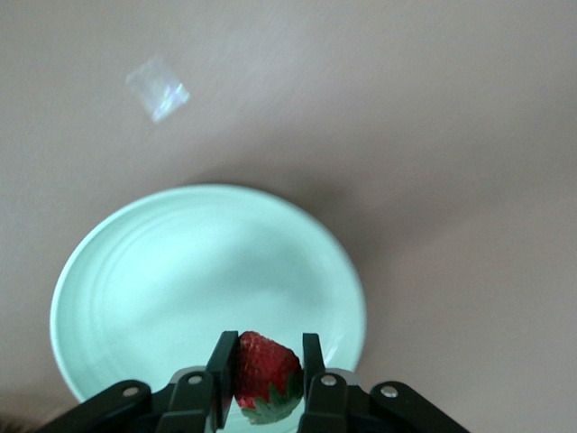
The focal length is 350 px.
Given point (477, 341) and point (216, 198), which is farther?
point (477, 341)

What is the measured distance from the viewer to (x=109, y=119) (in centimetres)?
21.0

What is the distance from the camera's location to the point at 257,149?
0.733 ft

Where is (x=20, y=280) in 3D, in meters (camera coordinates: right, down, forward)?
(-0.180, 0.040, 0.230)

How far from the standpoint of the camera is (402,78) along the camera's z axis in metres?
0.22

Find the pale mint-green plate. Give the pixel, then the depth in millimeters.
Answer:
(180,271), 235 millimeters

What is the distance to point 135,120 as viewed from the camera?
0.694 ft

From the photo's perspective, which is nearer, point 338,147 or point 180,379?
point 180,379

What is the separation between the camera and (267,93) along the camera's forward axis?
21.5 centimetres

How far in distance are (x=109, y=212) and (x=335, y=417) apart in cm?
19.4

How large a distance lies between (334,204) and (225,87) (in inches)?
4.00

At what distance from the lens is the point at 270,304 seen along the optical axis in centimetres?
24.7

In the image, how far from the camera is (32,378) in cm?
25.0

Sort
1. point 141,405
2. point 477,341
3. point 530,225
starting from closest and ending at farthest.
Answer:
point 141,405 < point 530,225 < point 477,341

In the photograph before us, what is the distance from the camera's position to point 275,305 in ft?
0.81

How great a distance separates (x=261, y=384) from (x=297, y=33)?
0.19 metres

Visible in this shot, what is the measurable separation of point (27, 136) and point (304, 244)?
18.1 centimetres

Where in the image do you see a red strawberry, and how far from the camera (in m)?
(267, 370), 0.138 m

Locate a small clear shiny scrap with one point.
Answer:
[159, 88]

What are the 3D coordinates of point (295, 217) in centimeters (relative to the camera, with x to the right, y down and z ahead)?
(0.2, -0.2, 21.3)
